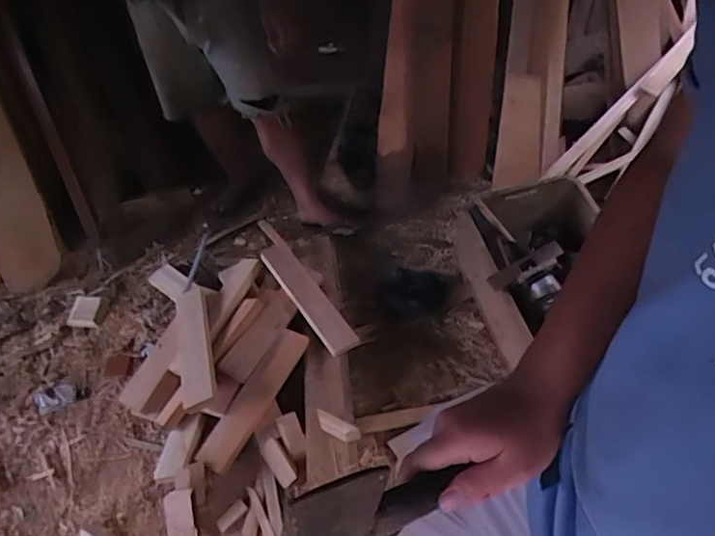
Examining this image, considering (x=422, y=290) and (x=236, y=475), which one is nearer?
(x=236, y=475)

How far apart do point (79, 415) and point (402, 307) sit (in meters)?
0.931

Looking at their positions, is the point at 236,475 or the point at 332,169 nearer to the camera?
the point at 236,475

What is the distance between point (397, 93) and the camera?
65.91 inches

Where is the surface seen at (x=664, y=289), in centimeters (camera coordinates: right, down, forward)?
(16.6, 1.2, 30.2)

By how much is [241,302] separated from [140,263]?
1.629 feet

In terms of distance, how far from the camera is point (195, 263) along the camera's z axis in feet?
5.958

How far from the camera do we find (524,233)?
1542 millimetres

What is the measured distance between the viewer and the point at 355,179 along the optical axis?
1.835 metres

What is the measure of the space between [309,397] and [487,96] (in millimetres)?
1168

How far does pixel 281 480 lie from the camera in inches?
52.20

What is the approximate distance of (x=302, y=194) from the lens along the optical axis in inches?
80.17

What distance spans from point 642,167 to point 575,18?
5.766ft

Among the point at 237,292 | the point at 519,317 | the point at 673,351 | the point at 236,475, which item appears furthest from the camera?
the point at 237,292

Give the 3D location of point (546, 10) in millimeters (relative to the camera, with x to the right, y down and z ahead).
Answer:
(540, -738, 1593)

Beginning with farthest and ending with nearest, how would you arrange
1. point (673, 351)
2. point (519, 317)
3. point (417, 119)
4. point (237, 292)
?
point (417, 119), point (237, 292), point (519, 317), point (673, 351)

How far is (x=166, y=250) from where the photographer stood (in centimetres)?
193.4

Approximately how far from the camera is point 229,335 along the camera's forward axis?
4.968ft

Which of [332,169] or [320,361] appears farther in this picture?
[332,169]

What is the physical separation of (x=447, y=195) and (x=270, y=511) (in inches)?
45.02

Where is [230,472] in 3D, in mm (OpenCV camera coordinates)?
(-307, 494, 1339)

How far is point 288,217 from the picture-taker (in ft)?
6.493

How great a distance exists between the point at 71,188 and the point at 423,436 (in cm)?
143.5
